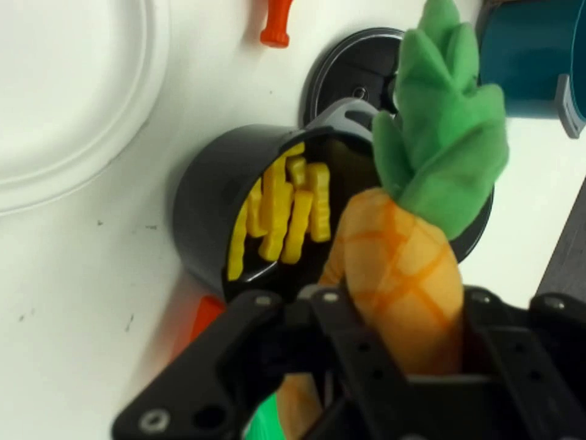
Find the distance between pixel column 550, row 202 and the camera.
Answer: 53.2 centimetres
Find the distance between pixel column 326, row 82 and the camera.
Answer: 29.1 centimetres
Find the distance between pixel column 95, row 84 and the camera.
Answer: 22.0 centimetres
